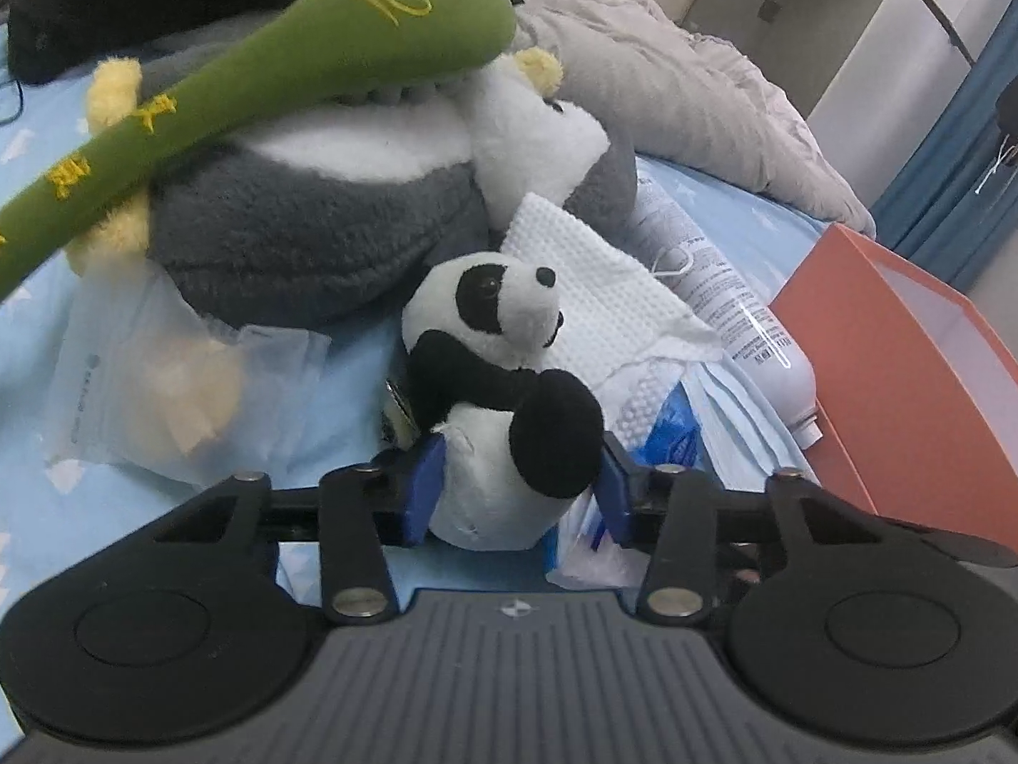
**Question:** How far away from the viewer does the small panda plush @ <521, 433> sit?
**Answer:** The small panda plush @ <521, 433> sits about 15.2 centimeters away.

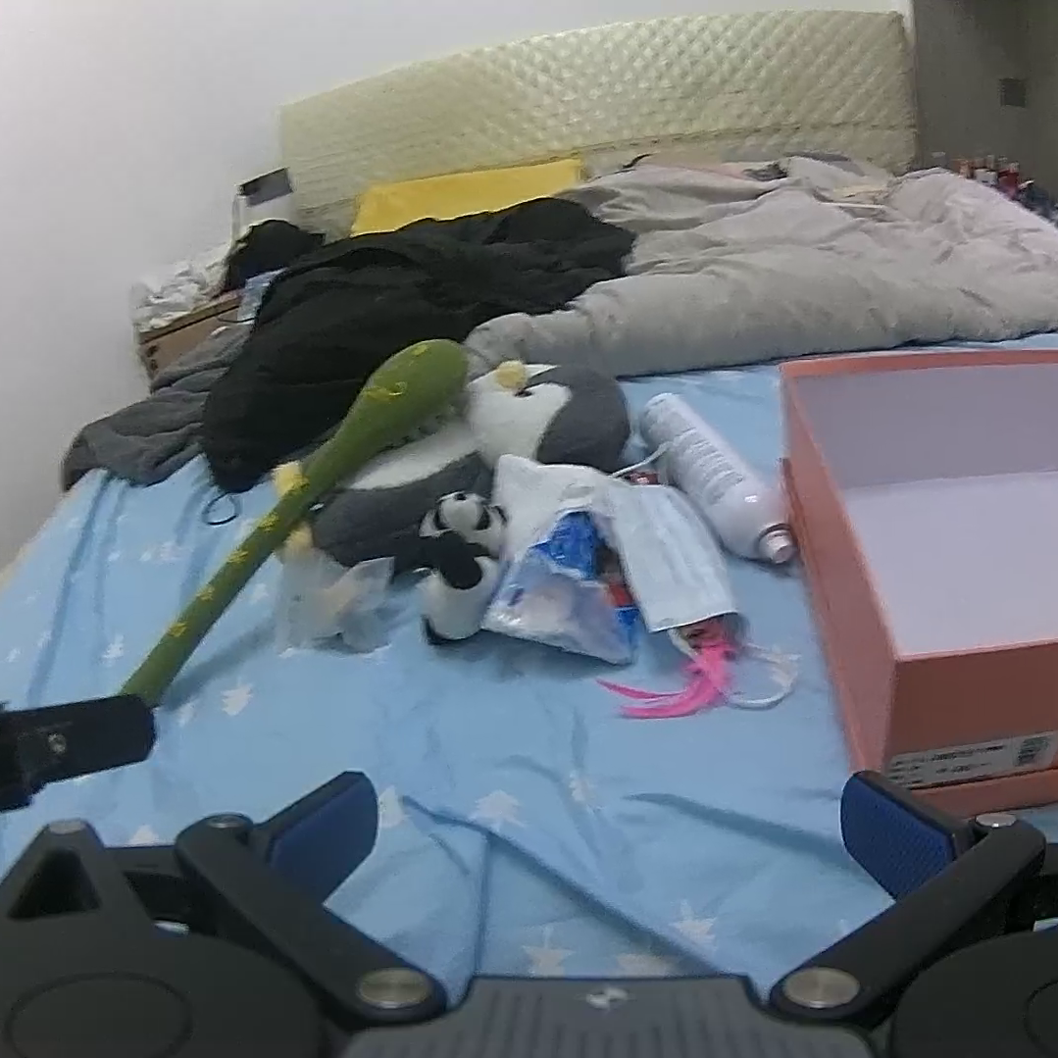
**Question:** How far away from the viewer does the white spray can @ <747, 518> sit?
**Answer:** The white spray can @ <747, 518> sits about 52.3 centimeters away.

